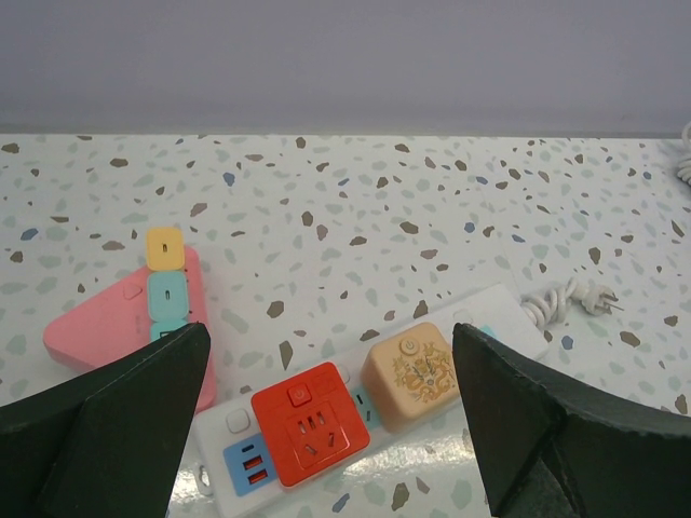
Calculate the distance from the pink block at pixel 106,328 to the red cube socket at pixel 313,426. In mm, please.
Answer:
181mm.
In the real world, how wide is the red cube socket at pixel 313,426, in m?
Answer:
0.057m.
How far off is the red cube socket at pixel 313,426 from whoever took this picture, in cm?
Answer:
26.0cm.
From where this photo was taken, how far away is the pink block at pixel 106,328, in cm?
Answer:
31.8cm.
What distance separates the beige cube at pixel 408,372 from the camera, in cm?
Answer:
28.5cm.
